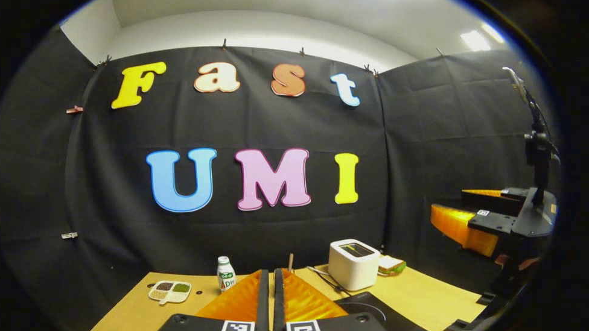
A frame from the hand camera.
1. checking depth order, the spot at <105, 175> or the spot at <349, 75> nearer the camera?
the spot at <105, 175>
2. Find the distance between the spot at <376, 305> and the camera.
35.9 cm
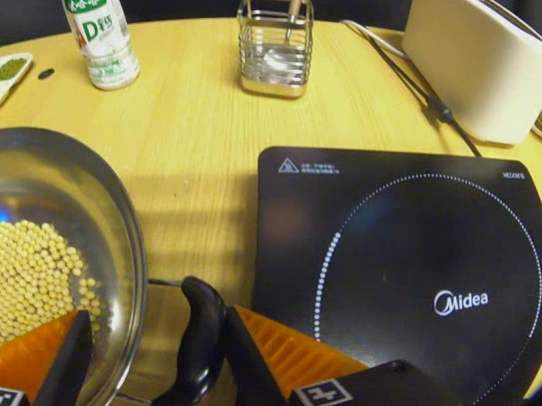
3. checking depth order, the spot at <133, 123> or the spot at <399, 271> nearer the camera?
the spot at <399, 271>
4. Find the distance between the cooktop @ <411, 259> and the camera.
19.5 cm
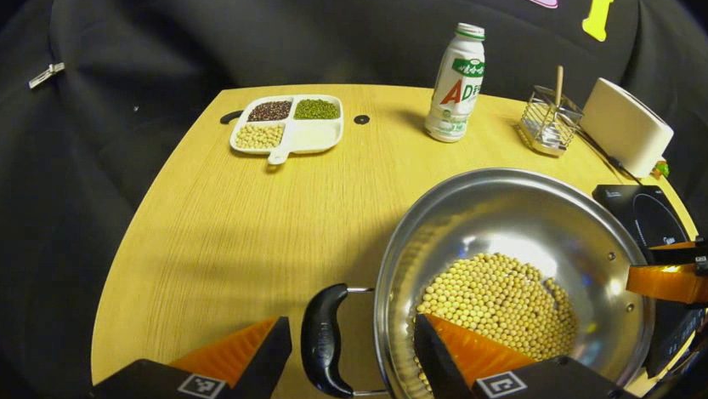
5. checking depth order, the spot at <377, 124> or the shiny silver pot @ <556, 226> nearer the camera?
the shiny silver pot @ <556, 226>
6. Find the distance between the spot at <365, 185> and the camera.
32.0 cm
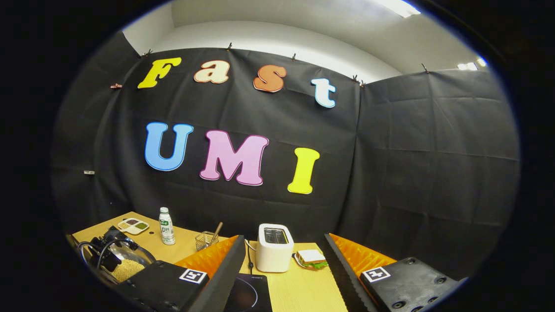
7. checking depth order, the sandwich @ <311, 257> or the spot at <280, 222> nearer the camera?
the sandwich @ <311, 257>
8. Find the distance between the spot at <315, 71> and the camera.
112.7 cm
